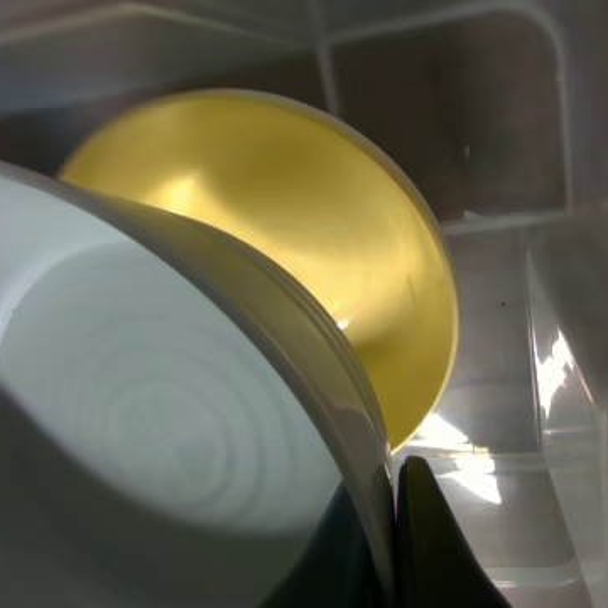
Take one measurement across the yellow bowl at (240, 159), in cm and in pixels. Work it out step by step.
Physical size ≈ 10.5 cm
Opposite edges: (148, 105), (455, 354)
Size in pixels = √((455 - 148)² + (354 - 105)²) = 395 px
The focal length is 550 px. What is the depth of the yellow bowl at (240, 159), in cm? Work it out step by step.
Depth = focal length · physical size / size in pixels = 550 · 10.5 / 395 = 14.6 cm
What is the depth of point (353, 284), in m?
0.171
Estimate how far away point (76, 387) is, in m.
0.135
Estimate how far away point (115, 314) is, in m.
0.126
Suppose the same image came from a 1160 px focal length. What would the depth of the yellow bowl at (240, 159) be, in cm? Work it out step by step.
Depth = focal length · physical size / size in pixels = 1160 · 10.5 / 395 = 30.8 cm
